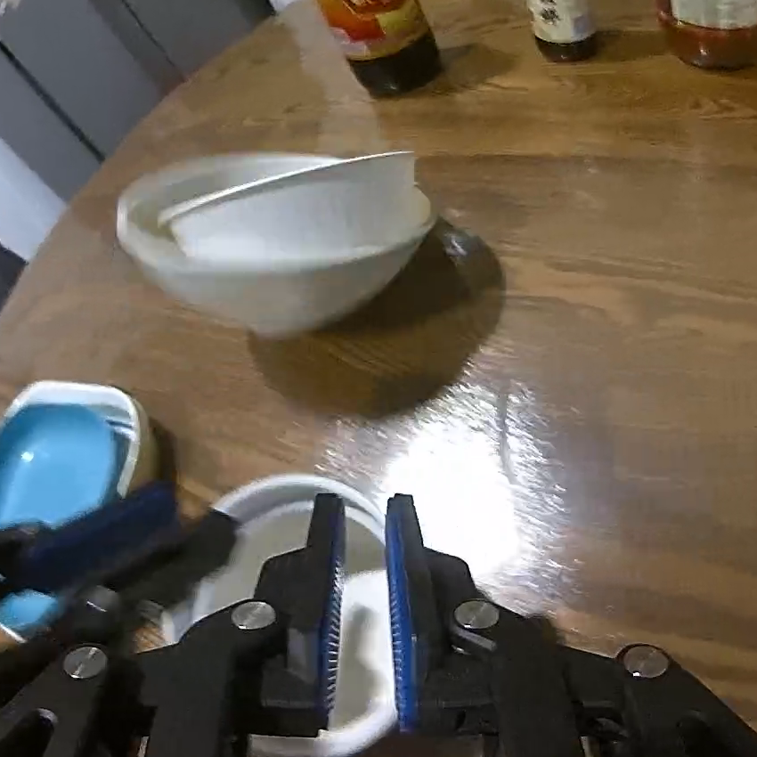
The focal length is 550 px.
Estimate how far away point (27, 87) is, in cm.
114.3
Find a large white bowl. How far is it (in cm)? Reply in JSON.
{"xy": [274, 298], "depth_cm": 19.9}
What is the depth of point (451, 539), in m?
0.195
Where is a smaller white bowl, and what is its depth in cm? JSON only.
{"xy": [359, 206], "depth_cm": 18.6}
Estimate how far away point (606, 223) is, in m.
0.235
